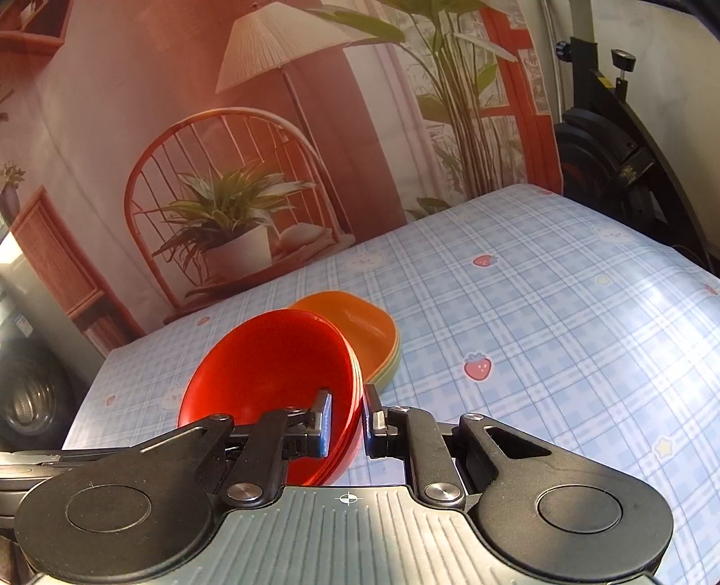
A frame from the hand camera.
Which is farther from the spot the photo was taken from, the point at x=164, y=557 or the point at x=267, y=144? Answer in JSON.
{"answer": "point at x=267, y=144"}
What's the depth to the point at x=286, y=321? I need it in centimetres. Answer in JSON.
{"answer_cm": 18.4}
How far away does the point at x=425, y=92 sit from the point where this was shot? I need it in centimetres. Answer in JSON.
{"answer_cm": 50.7}
Can you tell if the point at x=378, y=218 is closer to the camera than the point at x=206, y=360? Answer in JSON.
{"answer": false}
i need the depth for the point at x=425, y=150
I need it in centimetres. Answer in JSON.
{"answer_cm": 57.5}
Tell me the distance between the point at x=164, y=557 and the point at x=425, y=150. I need it in centimetres. Answer in JSON.
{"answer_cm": 66.7}
